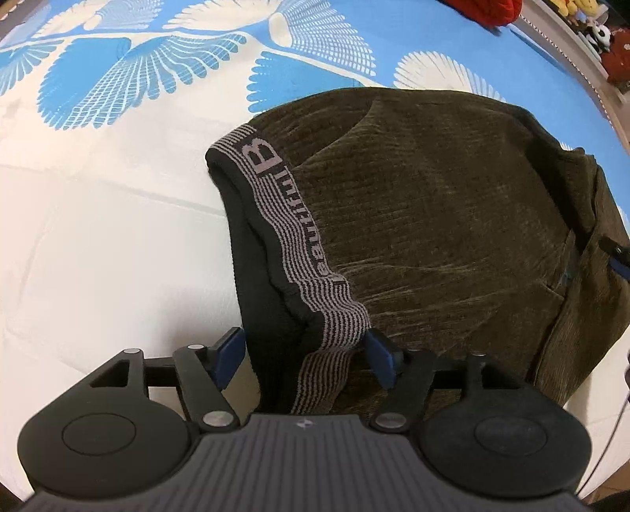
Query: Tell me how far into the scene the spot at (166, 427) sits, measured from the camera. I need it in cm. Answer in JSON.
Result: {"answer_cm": 5.3}
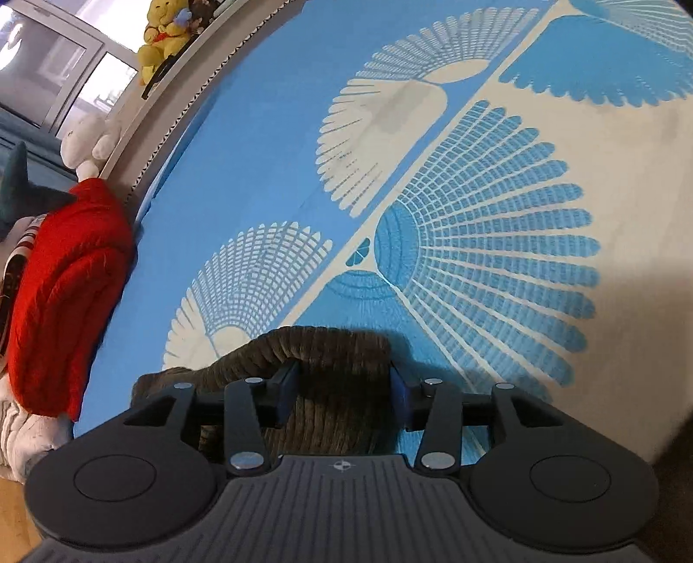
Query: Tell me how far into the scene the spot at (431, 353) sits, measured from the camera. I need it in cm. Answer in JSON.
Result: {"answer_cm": 16.3}
